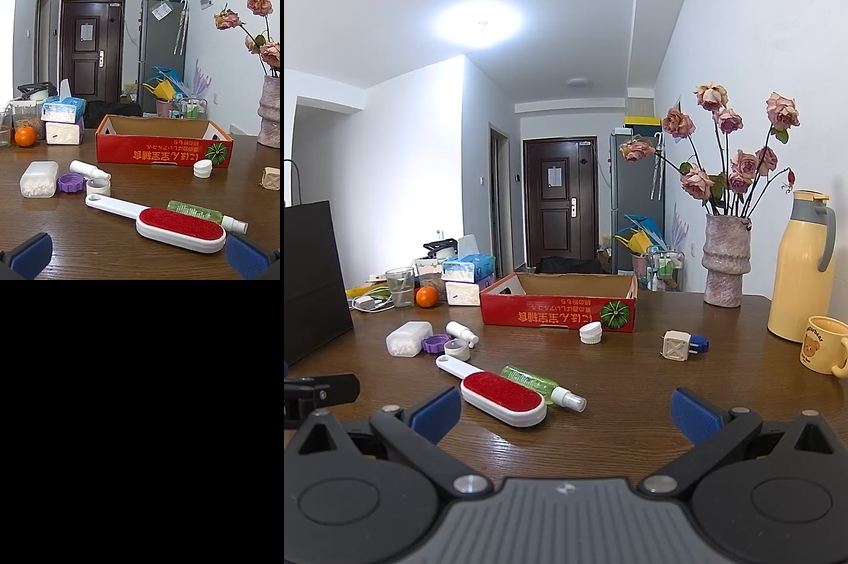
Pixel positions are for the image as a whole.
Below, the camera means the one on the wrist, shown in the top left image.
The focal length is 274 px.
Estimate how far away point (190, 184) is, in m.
0.560
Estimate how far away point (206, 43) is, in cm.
234.4
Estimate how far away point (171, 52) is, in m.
3.127
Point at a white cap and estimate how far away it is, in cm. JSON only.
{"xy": [202, 168], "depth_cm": 58.3}
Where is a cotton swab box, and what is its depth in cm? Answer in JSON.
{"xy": [39, 179], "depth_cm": 47.1}
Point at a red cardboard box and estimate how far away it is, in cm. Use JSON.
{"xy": [163, 151], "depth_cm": 63.4}
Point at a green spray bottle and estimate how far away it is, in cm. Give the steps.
Location: (201, 215)
Edges: (169, 201), (246, 230)
Size in the image = √((246 − 169)² + (230 − 201)²) = 82 px
Actual size ≈ 12.9 cm
Distance from the camera = focal length × actual size ÷ size in the image = 274 × 12.9 ÷ 82 = 43.1 cm
